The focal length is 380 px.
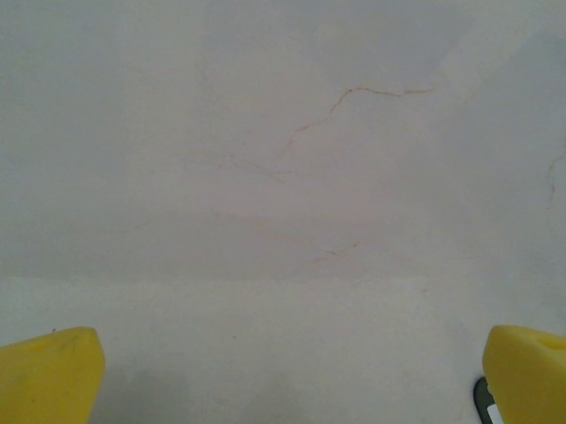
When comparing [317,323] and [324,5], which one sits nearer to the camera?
[317,323]

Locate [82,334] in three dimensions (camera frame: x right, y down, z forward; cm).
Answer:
(-4.6, 2.8, 8.8)

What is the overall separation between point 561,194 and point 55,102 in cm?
31.3

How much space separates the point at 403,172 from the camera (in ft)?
0.733

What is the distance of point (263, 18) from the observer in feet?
0.799

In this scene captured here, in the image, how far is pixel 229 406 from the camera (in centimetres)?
14.6

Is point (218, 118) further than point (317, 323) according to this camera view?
Yes

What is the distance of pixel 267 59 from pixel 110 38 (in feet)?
0.287

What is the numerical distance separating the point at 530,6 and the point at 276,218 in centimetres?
37.3

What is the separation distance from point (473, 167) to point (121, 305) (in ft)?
0.717

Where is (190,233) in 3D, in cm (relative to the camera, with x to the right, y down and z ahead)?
(-4.1, 1.0, 17.0)

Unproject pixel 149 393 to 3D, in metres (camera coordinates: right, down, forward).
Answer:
(-0.049, 0.066, 0.140)

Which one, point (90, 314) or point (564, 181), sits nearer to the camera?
point (90, 314)

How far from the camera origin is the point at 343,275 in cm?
18.4

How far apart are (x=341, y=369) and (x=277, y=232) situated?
2.61 inches

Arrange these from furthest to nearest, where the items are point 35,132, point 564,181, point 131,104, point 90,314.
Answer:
point 564,181, point 131,104, point 35,132, point 90,314

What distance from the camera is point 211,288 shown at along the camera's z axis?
6.39 inches

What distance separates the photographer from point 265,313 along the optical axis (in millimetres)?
165

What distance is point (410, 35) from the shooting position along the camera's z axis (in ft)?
0.937

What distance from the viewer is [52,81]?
180mm

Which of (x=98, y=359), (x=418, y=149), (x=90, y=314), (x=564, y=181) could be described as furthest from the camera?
(x=564, y=181)

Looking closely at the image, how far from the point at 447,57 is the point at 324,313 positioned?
8.96 inches

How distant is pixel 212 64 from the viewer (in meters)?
0.214
